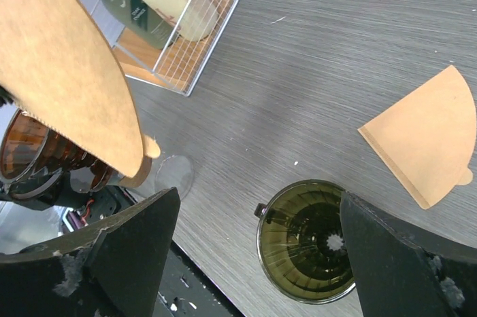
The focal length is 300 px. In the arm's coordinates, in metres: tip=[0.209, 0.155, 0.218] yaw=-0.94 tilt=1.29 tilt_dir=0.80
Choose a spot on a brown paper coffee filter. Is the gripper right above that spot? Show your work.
Brown paper coffee filter: at (420, 134)
Where the gripper would land: (351, 237)
Offset right in the picture ≈ 0.084 m
Offset up in the picture ≈ 0.103 m
Picture right, in the arm's axes = (cos(yaw), sin(yaw)) = (cos(-0.94), sin(-0.94)) = (0.590, -0.808)
Picture up, in the arm's axes = (-sin(yaw), cos(yaw)) = (0.808, 0.590)
Move = offset right * picture right + offset up * picture up = 0.084 * (0.590, -0.808) + 0.103 * (0.808, 0.590) = (0.133, -0.007) m
New position = tip + move = (0.209, 0.155) + (0.133, -0.007) = (0.342, 0.148) m
Distance to move = sqrt(0.133^2 + (-0.007)^2) = 0.133 m
Lined up (within 0.02 m)? 0.133 >= 0.02, so no
